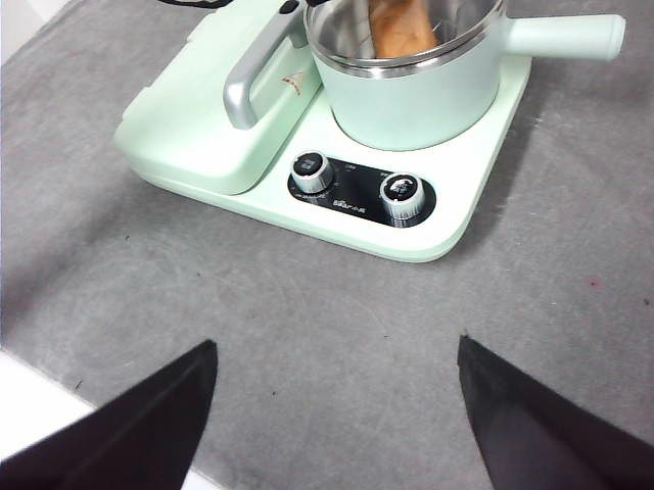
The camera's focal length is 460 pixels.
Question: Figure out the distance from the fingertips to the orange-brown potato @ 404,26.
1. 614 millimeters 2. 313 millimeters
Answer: 2

